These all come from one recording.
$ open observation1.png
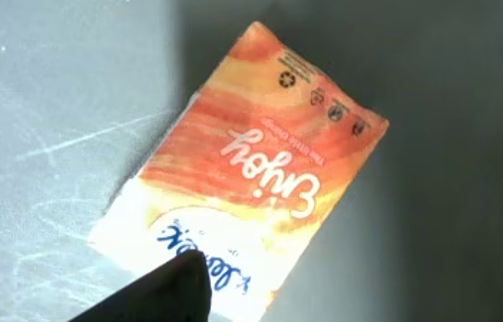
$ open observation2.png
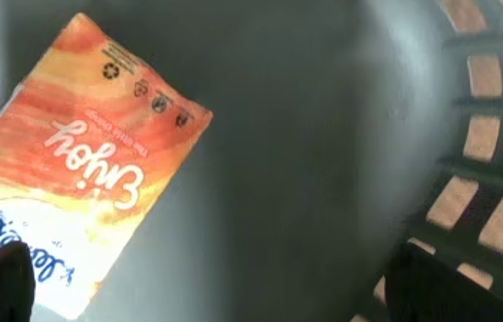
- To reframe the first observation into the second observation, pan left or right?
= right
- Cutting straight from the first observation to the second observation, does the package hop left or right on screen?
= left
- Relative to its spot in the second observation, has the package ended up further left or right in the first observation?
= right
